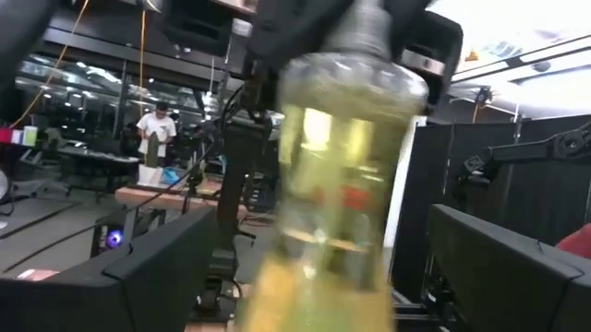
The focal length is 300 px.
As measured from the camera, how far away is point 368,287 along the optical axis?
112 millimetres

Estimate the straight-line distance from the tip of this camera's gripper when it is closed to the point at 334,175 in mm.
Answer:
21

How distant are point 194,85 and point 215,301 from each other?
397.1 centimetres

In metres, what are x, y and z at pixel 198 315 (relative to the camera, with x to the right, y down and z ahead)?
(-0.199, 0.294, 0.594)

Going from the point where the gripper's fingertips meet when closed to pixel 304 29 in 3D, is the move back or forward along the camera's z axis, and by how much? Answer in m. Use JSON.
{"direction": "forward", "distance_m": 0.031}

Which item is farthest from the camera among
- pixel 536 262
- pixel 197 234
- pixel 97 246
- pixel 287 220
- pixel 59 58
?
pixel 59 58

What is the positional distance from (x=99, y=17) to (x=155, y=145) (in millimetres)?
3069

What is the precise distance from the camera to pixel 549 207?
1.922 metres

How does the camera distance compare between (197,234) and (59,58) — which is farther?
(59,58)

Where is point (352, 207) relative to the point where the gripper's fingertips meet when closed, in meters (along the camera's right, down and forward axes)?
(0.012, -0.004, 0.011)

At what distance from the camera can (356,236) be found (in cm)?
11.7

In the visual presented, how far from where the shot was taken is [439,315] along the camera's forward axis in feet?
2.497

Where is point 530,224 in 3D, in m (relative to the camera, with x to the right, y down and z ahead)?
(1.578, 0.377, 2.003)

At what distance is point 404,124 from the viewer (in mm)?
126

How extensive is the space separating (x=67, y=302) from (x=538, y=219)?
8.335ft

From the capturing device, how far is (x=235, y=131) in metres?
0.566

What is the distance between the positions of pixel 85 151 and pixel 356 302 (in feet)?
13.863

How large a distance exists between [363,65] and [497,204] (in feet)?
8.528

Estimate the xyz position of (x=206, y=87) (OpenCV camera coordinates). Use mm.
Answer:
(-1266, -1139, 4150)

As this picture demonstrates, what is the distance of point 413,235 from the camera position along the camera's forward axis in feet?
9.384

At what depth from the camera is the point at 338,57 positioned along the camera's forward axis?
12.3 cm

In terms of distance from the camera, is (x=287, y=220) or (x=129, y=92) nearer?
(x=287, y=220)

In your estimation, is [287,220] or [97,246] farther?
[97,246]

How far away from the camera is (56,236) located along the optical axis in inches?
107.70

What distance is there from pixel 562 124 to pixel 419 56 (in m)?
2.443

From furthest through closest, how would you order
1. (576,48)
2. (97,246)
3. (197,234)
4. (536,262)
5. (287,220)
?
(576,48)
(97,246)
(287,220)
(197,234)
(536,262)

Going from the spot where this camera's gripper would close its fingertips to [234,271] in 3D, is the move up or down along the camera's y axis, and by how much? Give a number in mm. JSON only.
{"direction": "down", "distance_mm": 193}
